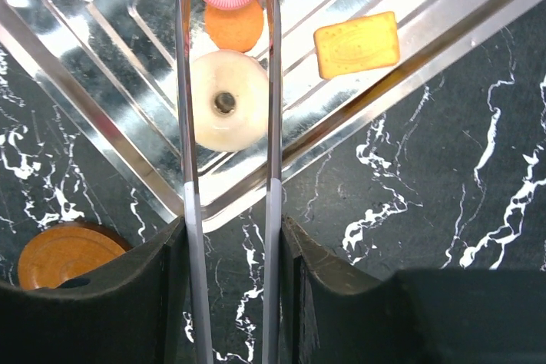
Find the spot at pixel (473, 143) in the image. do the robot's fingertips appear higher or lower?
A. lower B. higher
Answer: A
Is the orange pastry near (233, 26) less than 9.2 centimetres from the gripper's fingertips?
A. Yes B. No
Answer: B
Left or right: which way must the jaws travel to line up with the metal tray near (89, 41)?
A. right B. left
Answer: B
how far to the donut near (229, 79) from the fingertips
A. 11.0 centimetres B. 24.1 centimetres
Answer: A
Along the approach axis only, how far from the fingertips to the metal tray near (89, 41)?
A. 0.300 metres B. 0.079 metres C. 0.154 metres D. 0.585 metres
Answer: C
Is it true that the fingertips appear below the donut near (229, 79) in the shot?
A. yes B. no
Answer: A
